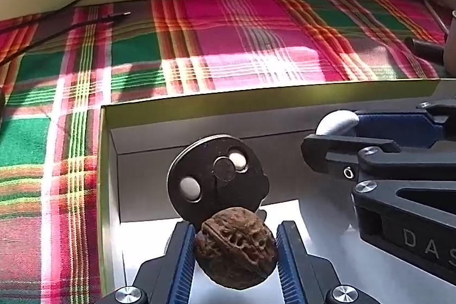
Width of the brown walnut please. I'd put it at 1.1 inches.
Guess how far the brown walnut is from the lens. The depth is 4.2 inches.
